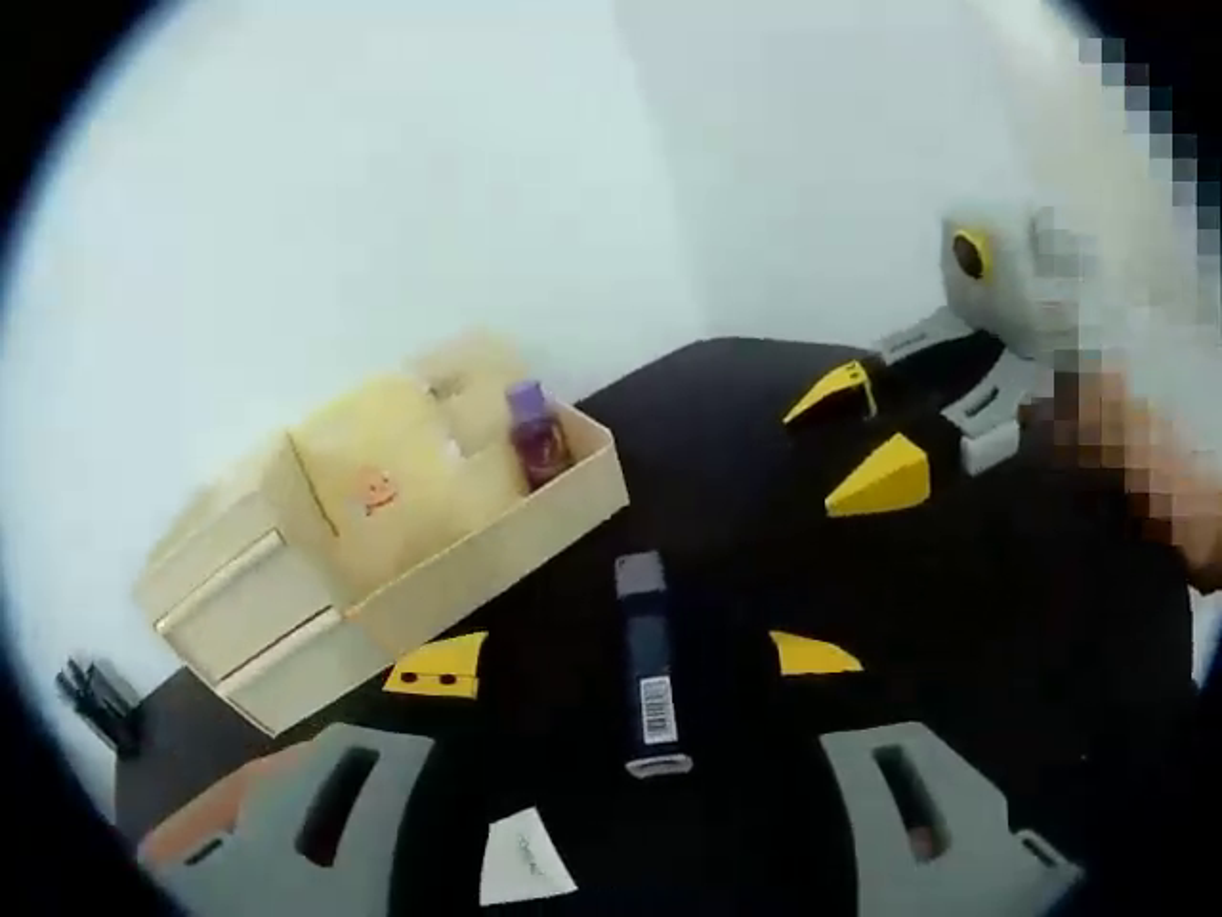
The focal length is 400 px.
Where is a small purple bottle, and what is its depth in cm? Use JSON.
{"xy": [537, 434], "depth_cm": 27.3}
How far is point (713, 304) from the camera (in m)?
0.609
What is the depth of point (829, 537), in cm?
22.3
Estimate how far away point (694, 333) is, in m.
0.639
